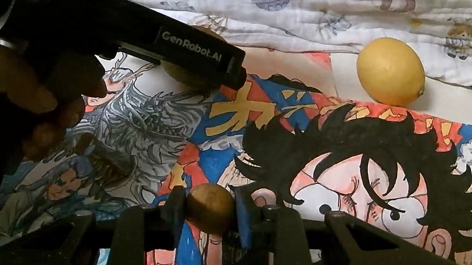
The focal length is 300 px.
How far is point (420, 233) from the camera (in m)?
0.135
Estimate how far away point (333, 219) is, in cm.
8.4
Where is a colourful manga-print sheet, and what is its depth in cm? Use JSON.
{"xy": [444, 185], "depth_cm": 15.3}
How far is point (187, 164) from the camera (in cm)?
19.5
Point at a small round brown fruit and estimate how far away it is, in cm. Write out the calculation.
Pixel: (210, 205)
Opposite edges: (210, 183), (210, 234)
Span in pixels = 234 - 183 = 51 px
True span ~ 2.4 cm
Depth = focal length * true span / span in pixels = 300 * 2.4 / 51 = 14.1 cm
